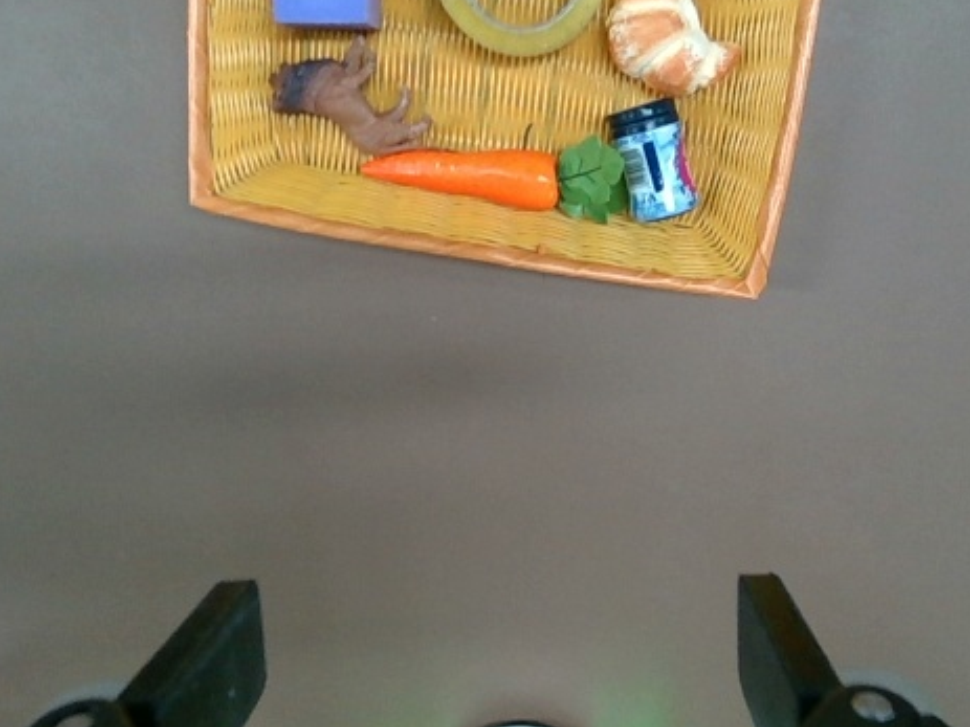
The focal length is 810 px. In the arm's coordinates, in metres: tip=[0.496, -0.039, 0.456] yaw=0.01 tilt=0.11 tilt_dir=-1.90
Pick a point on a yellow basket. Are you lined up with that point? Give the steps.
Yellow basket: at (508, 254)
Going straight down, the gripper lands at: (554, 259)
Offset right in the picture ≈ -0.030 m
Offset up in the picture ≈ 0.003 m
Picture right, in the arm's axes = (cos(yaw), sin(yaw)) = (cos(0.01), sin(0.01)) = (1.000, 0.010)
Picture up, in the arm's axes = (-sin(yaw), cos(yaw)) = (-0.010, 1.000)
Move = offset right × picture right + offset up × picture up = -0.030 × (1.000, 0.010) + 0.003 × (-0.010, 1.000) = (-0.030, 0.003) m
New position = tip + move = (0.496, -0.039) + (-0.030, 0.003) = (0.466, -0.036) m
Distance to move = √((-0.030)² + 0.003²) = 0.030 m
Lined up (within 0.02 m)? 0.030 ≥ 0.02, so no
